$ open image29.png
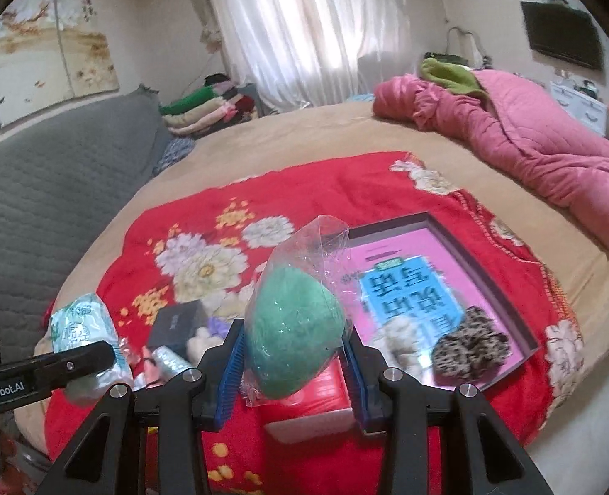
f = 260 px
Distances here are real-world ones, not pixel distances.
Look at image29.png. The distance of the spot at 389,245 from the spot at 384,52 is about 298.0 centimeters.
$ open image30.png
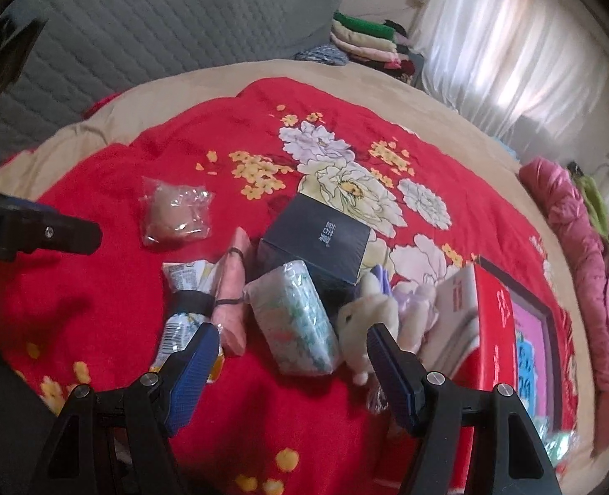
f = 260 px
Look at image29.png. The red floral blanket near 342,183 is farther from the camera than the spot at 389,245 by 19.4 centimeters.
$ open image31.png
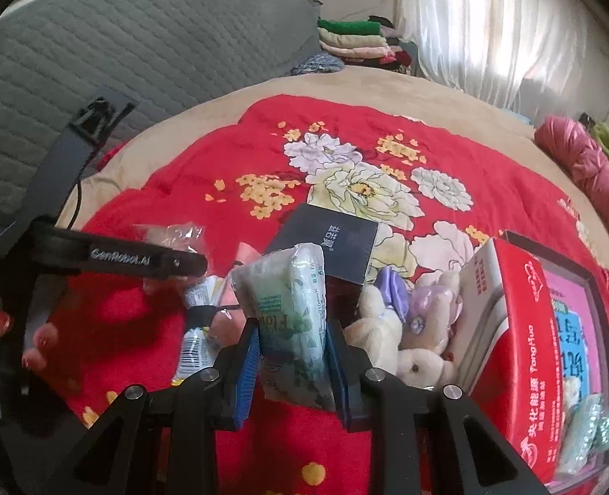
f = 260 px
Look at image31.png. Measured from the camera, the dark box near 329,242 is 18.9 centimeters away.
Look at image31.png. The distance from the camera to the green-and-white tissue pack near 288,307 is 10.1 centimeters.
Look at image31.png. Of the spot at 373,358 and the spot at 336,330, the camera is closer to the spot at 336,330.
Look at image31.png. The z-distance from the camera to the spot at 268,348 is 10.9 centimeters.
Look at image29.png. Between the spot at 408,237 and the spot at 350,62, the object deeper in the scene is the spot at 350,62.
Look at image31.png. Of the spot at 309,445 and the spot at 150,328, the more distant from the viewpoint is the spot at 150,328.
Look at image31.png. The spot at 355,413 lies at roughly 6.3 centimeters from the camera.
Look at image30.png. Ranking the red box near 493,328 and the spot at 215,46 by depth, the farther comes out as the spot at 215,46.
